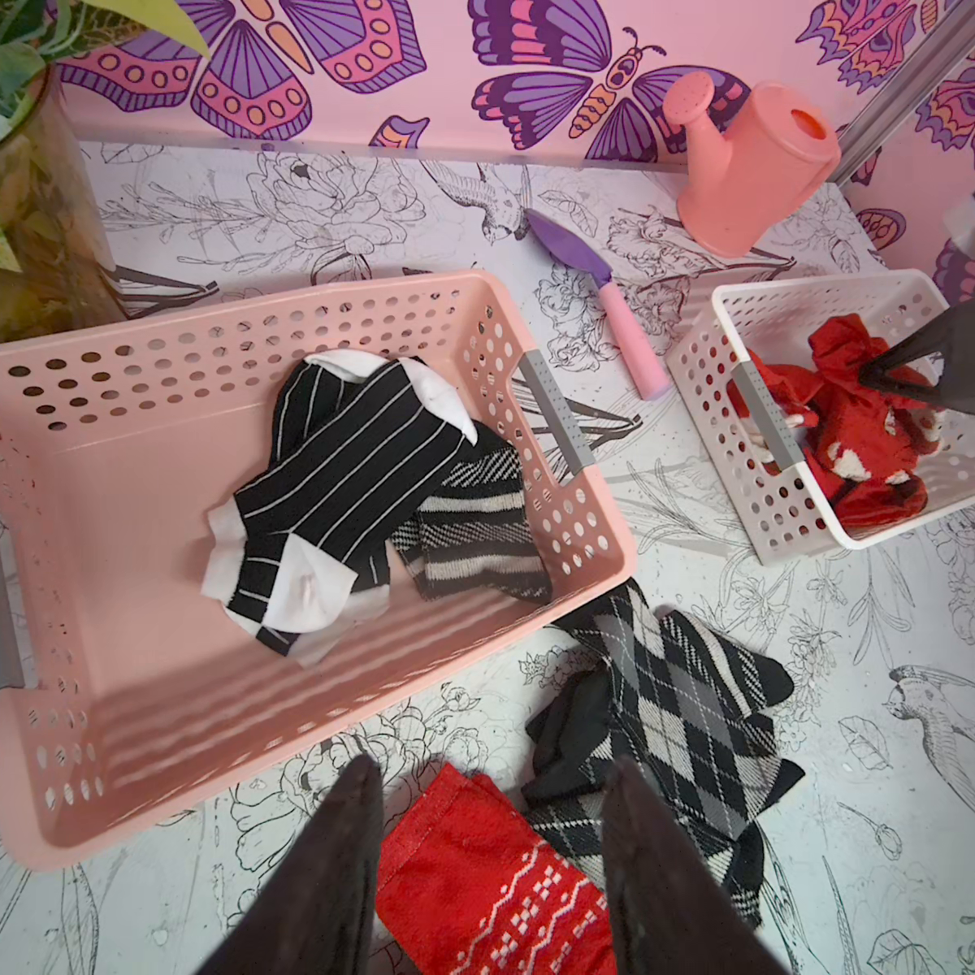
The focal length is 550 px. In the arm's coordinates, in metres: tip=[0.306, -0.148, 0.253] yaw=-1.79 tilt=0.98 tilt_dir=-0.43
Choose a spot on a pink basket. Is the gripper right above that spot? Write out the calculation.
Pink basket: pixel (216, 336)
Where the gripper would land: (361, 783)
Error right in the picture ≈ -0.108 m
Error up in the picture ≈ 0.205 m
Picture right, in the arm's axes = (cos(yaw), sin(yaw)) = (cos(-1.79), sin(-1.79)) = (-0.217, -0.976)
Picture up, in the arm's axes = (-sin(yaw), cos(yaw)) = (0.976, -0.217)
Move = error right * picture right + error up * picture up = -0.108 * (-0.217, -0.976) + 0.205 * (0.976, -0.217) = (0.224, 0.061) m
New position = tip + move = (0.306, -0.148) + (0.224, 0.061) = (0.530, -0.087) m
Length of the move = sqrt(0.224^2 + 0.061^2) = 0.232 m
Lined up (within 0.02 m)? 0.232 >= 0.02, so no
